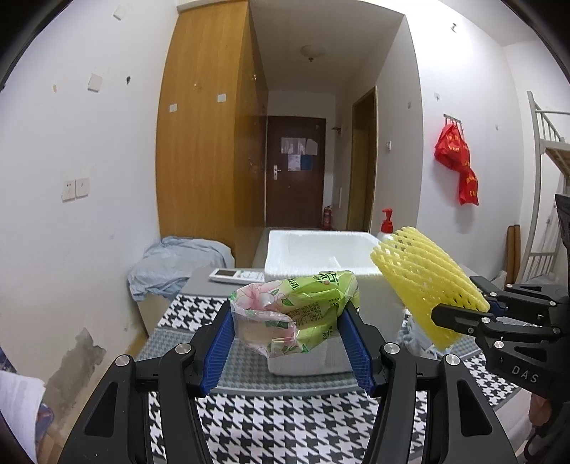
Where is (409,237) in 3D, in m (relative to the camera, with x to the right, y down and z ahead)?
(0.110, -0.010, 0.175)

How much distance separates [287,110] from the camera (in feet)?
11.008

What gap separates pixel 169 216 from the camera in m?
1.413

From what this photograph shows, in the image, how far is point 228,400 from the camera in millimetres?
224

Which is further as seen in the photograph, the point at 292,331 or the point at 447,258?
the point at 447,258

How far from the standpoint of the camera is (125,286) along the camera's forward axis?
1.021m

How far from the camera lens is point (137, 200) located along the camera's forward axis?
1121 mm

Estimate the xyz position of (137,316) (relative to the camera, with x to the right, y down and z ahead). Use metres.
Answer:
(-0.951, 0.432, 1.118)

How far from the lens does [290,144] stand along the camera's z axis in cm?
356.6

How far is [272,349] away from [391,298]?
0.181 meters

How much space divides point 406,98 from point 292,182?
2.696m

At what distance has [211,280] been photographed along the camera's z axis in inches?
20.88

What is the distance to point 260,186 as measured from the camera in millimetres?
3089

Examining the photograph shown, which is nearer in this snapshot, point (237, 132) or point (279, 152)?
point (237, 132)

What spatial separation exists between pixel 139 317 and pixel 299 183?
10.897 ft

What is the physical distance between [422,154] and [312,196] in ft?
8.993

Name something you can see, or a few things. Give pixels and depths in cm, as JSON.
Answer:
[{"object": "rumpled pale blue cloth", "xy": [175, 264], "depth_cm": 115.0}, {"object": "black-and-white houndstooth tablecloth", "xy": [285, 420], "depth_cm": 20.1}, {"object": "crumpled green-and-pink plastic tissue packet", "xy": [295, 314], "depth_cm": 10.9}]

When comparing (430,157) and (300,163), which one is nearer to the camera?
(430,157)
